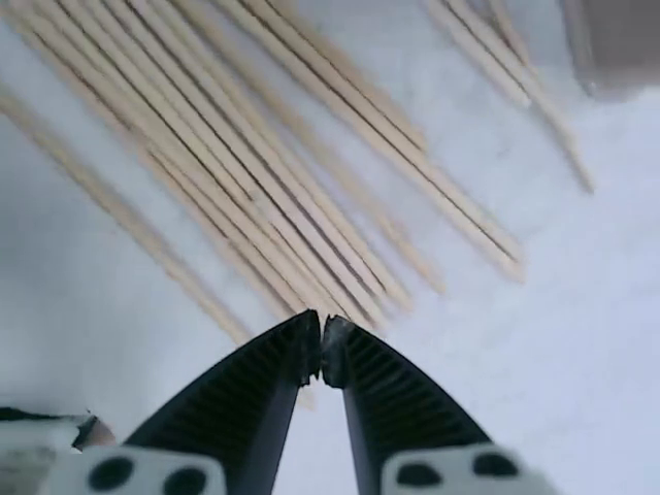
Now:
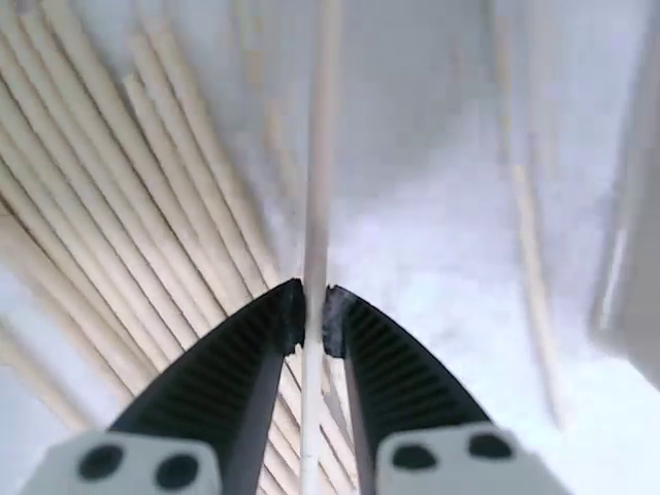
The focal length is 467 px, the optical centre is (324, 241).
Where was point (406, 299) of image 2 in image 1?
[427, 79]
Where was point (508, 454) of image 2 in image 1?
on the gripper
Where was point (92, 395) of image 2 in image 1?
[175, 226]
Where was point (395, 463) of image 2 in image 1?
on the gripper
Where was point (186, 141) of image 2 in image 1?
out of view
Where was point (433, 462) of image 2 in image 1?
on the gripper
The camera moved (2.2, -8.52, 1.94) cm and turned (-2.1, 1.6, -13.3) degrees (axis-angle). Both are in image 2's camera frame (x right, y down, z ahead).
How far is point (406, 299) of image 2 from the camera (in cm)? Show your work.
Match in image 1: (427, 79)
Lens distortion: small
Corrected for the turn = (427, 79) rotated by (2.1, -1.6, 13.3) degrees = (451, 88)
Shift in y = 88 − 299 = -211 px
Pixels from centre = 88 − 241 = -153 px
Depth = (focal length × move down − pixels from centre × move ahead) / shift = (467 × (-8.52) − (-153) × 1.94) / (-211) = (-3978.84 − (-296.82)) / (-211) = -3682.02 / (-211) = 17.5 cm
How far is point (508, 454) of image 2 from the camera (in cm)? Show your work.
Match in image 1: it moves with the camera, so can't triangulate
Estimated depth ≈ 7.8 cm
